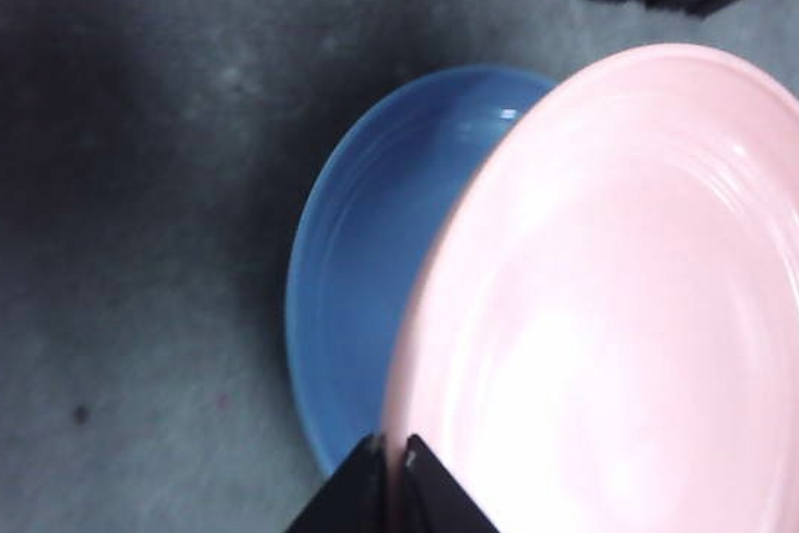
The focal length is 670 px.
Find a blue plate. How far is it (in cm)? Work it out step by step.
Pixel: (392, 177)
Edges: (297, 403), (467, 67)
Span in the image = sqrt((467 - 297)**2 + (403 - 67)**2) = 377 px
Physical span ~ 14.3 cm
Distance = focal length * physical span / span in the image = 670 * 14.3 / 377 = 25.4 cm
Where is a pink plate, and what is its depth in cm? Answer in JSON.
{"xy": [625, 356], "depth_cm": 16.7}
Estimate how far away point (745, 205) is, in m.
0.198
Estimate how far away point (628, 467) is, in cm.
16.6
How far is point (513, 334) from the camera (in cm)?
14.6
